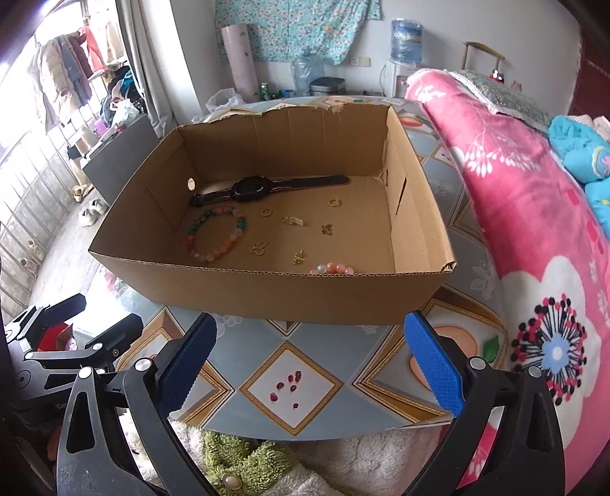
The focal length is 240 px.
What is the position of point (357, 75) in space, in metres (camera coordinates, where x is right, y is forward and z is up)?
(0.388, 1.540, 1.469)

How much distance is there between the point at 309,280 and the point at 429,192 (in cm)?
9.9

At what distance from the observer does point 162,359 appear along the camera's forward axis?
0.066 meters

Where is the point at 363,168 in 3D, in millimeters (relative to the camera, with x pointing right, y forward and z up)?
(72, 305, 114)

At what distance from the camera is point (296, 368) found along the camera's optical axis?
0.188 metres

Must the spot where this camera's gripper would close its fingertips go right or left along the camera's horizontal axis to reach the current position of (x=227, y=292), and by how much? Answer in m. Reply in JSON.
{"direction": "left", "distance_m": 0.062}

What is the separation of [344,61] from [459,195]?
1.887 m

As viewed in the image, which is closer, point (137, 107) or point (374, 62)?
point (137, 107)

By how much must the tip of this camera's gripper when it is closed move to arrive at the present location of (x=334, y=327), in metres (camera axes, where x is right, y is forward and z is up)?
(0.020, 0.078, -0.034)

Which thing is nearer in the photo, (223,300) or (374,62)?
(223,300)

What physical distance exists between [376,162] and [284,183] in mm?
130

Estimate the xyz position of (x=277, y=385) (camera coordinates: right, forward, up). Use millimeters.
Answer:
(-30, 180, -118)

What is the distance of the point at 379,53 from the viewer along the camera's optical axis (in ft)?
4.373

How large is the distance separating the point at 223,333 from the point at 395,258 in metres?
0.191

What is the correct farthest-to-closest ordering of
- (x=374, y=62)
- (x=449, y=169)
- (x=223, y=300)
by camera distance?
(x=374, y=62), (x=449, y=169), (x=223, y=300)

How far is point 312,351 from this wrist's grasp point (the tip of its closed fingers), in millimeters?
86

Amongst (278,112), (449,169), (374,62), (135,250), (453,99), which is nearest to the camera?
(135,250)

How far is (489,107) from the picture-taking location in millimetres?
412

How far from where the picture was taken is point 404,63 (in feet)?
3.985

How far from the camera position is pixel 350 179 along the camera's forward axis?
31.4cm

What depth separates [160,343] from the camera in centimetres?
20.5

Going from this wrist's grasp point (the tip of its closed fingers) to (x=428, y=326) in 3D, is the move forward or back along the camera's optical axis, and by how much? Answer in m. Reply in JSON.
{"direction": "back", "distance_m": 0.040}

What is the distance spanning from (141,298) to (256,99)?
1973 millimetres

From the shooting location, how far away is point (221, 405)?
0.170m

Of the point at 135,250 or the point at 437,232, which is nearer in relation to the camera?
the point at 437,232

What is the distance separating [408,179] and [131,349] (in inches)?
13.79

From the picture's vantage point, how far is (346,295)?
144mm
